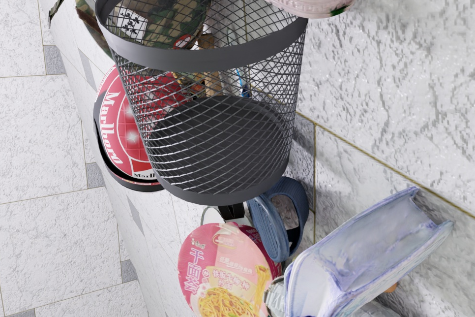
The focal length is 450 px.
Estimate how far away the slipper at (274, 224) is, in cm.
66.0
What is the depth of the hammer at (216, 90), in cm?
74.0
